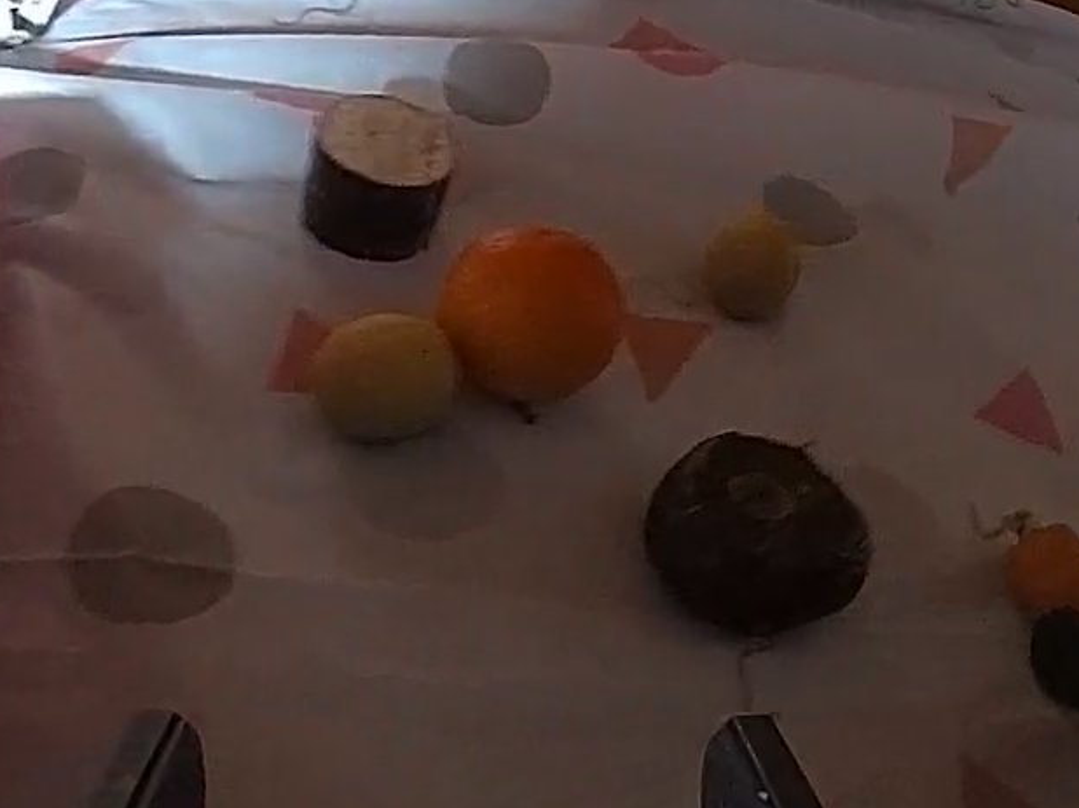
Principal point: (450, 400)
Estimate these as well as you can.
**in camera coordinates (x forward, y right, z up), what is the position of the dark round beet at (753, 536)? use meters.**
(0.192, 0.056, -0.016)

